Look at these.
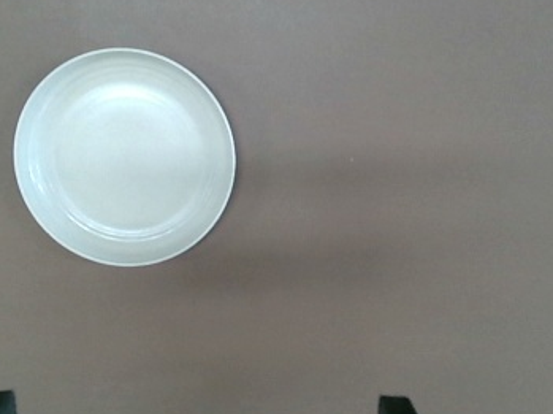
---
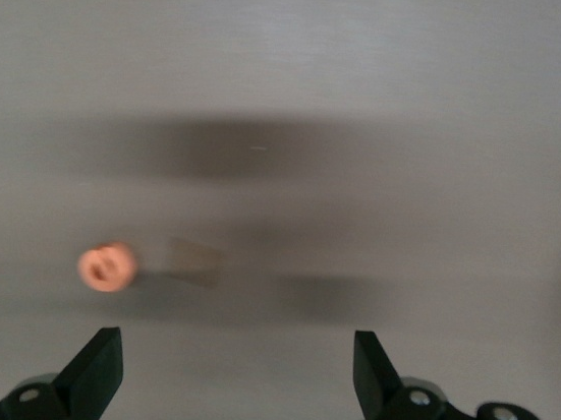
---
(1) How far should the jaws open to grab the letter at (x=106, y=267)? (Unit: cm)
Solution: 2.9 centimetres
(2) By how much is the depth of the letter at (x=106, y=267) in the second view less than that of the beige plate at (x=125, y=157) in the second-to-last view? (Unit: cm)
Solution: 36.4 centimetres
